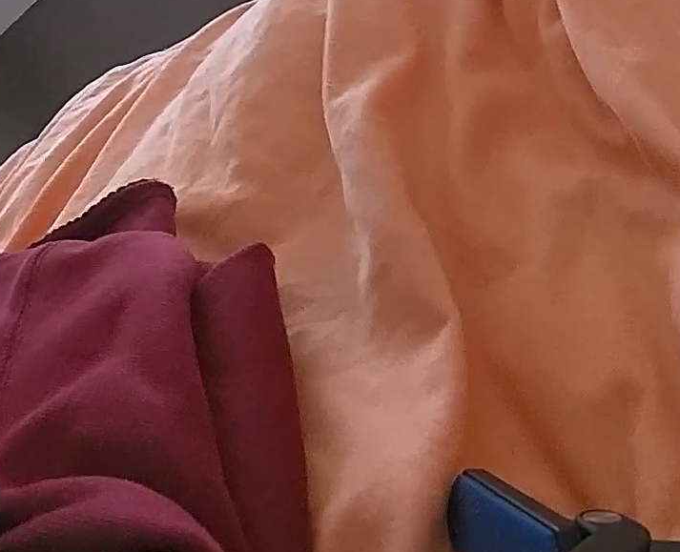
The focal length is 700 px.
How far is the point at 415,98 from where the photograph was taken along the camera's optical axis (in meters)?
0.24

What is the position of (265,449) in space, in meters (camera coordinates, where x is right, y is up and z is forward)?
(-0.017, -0.042, 0.168)

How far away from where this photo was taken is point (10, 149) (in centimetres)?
199.6

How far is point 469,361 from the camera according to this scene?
0.18 metres

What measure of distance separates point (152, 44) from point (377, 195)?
7.229 feet

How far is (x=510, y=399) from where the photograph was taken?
0.17 metres

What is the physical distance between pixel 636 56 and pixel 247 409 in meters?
0.15

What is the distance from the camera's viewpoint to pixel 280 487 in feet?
0.53

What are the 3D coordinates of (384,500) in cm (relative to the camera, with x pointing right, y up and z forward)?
(1.1, -4.9, 15.1)

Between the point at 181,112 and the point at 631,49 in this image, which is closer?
the point at 631,49

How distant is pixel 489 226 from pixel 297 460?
8.8 cm

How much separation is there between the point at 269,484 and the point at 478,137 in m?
0.13

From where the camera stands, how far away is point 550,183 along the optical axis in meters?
0.21

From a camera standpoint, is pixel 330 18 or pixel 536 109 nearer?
pixel 536 109

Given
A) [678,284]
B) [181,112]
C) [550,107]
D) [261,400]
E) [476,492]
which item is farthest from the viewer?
[181,112]

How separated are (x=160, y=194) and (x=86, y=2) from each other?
6.958ft

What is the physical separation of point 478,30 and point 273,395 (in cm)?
15.7

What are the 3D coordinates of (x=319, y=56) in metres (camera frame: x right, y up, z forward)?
(-0.007, 0.093, 0.291)

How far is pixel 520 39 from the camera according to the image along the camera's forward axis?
9.61 inches

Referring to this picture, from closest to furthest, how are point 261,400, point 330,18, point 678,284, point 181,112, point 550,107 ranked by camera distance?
point 678,284, point 261,400, point 550,107, point 330,18, point 181,112

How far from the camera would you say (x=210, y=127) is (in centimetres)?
32.9

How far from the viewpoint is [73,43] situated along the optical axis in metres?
2.15

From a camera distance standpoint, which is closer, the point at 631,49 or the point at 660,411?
the point at 660,411
